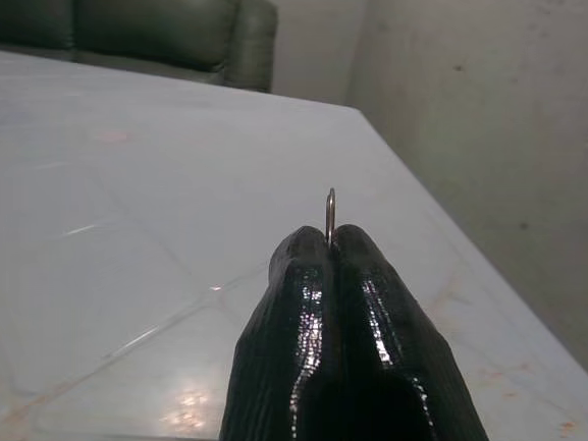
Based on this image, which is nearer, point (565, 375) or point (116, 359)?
point (116, 359)

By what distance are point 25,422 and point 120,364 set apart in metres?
0.042

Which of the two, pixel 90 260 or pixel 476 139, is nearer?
pixel 90 260

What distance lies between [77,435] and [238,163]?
0.327 m

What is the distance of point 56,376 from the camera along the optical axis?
181 millimetres

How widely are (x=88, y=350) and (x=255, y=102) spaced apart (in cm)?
61.0

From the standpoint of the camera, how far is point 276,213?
0.361 metres

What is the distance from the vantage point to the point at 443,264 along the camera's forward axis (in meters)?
0.332

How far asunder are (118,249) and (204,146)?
0.234 metres

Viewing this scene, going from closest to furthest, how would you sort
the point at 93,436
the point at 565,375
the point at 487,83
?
1. the point at 93,436
2. the point at 565,375
3. the point at 487,83

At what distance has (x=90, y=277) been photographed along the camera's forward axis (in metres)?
0.242

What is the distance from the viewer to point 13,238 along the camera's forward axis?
259mm

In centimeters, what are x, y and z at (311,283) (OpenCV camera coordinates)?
(0.3, 1.1, 7.0)

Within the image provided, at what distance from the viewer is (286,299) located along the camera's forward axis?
0.067 m

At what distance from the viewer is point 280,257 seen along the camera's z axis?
3.34 inches

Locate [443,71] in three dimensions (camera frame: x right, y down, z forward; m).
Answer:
(0.343, -0.341, 0.942)

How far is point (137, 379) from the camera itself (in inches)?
7.41
